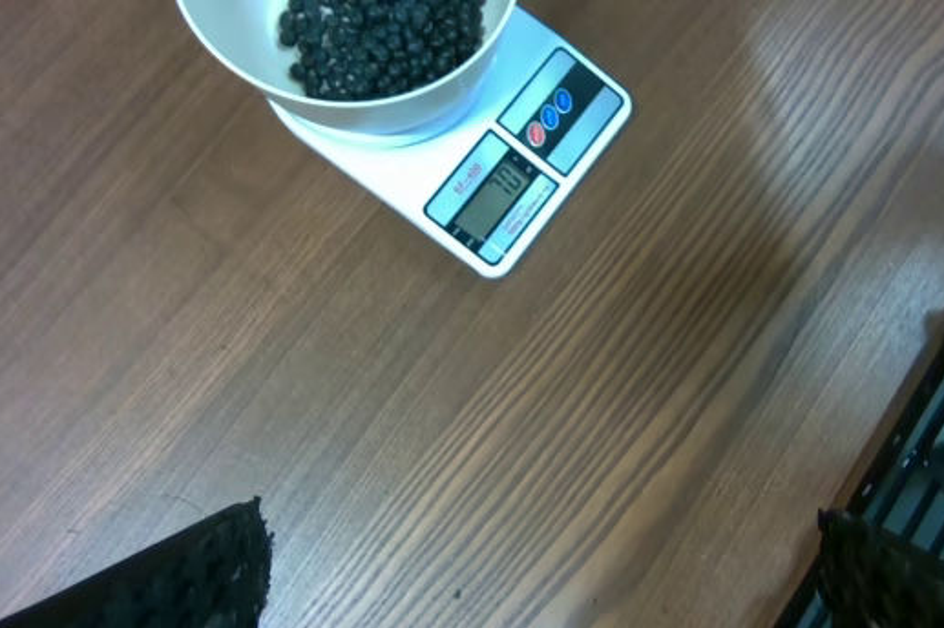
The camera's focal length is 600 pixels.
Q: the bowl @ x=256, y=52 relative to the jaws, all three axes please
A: Left by 16.2 cm, then up by 6.8 cm, then forward by 27.8 cm
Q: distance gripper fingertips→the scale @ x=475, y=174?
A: About 29.5 cm
